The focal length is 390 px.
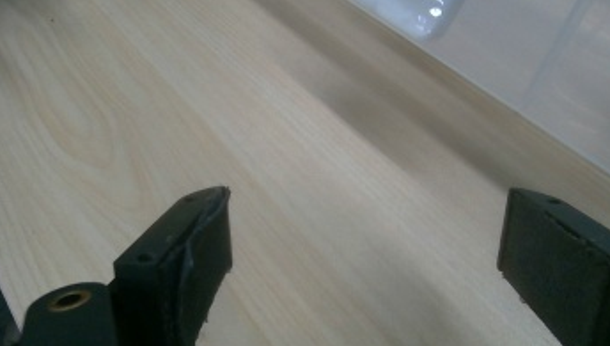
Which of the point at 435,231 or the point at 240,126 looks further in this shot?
the point at 240,126

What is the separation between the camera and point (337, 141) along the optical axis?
0.175 metres

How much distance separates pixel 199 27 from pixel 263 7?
0.123 feet

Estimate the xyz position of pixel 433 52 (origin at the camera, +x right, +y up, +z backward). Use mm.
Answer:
(64, 60, -189)

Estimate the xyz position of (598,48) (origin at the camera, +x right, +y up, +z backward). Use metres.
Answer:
(0.141, 0.060, -0.176)

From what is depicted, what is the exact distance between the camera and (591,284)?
0.067 meters

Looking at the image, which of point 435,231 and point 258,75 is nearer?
point 435,231

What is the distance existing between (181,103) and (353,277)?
0.122m

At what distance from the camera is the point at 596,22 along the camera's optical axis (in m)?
0.183

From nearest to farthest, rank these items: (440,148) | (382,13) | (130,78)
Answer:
(382,13) → (440,148) → (130,78)

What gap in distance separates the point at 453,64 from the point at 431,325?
121 mm

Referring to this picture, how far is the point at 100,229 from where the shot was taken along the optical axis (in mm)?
174

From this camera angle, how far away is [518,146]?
0.526 ft

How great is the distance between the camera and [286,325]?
143 millimetres

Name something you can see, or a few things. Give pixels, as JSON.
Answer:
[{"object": "clear wall", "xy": [589, 117]}]

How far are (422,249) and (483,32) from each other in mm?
118

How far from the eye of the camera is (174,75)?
20.8 centimetres

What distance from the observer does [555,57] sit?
178mm
